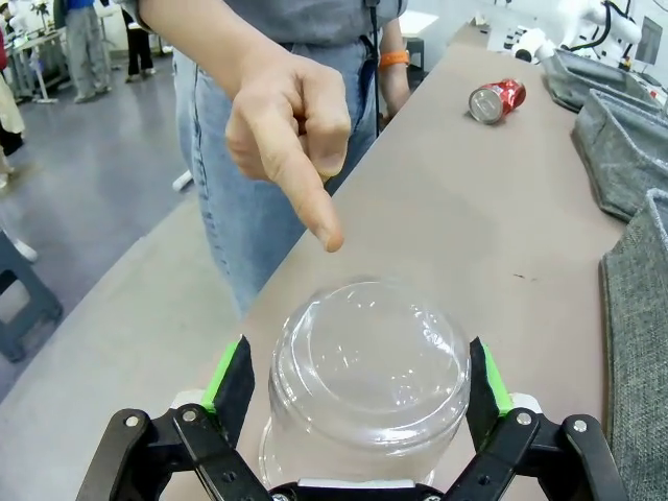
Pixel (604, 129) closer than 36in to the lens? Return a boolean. True
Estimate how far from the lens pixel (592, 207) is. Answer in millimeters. 357mm.
